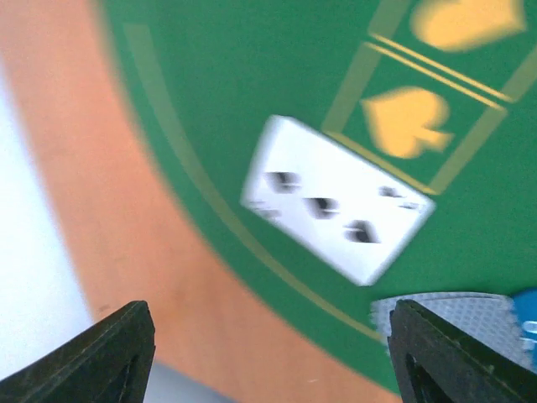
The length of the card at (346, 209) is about 9.4 centimetres.
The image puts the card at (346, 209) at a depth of 17.1 centimetres.
